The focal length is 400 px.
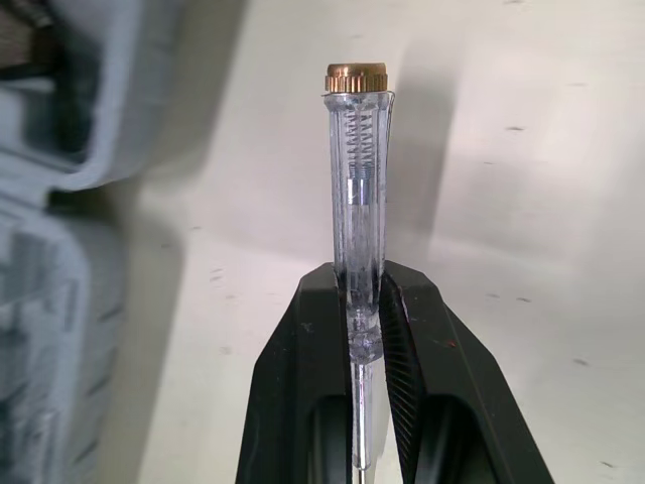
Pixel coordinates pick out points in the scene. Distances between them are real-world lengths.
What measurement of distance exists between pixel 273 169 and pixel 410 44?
4.7cm

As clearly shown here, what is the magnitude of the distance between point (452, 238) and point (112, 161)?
0.09 meters

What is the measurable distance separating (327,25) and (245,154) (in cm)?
3.9

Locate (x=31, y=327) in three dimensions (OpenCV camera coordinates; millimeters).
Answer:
(-91, 26, 124)

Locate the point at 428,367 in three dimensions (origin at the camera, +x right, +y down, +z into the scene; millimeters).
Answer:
(17, 20, 63)

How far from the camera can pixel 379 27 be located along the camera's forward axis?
97 mm

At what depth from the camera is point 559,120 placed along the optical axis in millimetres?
93

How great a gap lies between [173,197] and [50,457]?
0.316ft

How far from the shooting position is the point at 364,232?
0.09 metres

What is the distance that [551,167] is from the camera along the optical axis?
9.5cm

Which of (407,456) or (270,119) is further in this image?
(270,119)

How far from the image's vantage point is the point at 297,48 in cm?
10.2

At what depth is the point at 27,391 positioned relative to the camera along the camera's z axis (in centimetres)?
13.2

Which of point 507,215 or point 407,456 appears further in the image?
point 507,215

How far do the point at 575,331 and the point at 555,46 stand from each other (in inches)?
2.74

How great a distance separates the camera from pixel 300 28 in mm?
101

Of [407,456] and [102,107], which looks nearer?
[407,456]

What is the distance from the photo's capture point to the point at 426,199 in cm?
10.2

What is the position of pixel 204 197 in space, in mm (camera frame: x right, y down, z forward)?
(-34, -14, 115)

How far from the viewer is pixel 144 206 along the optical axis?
0.12 meters
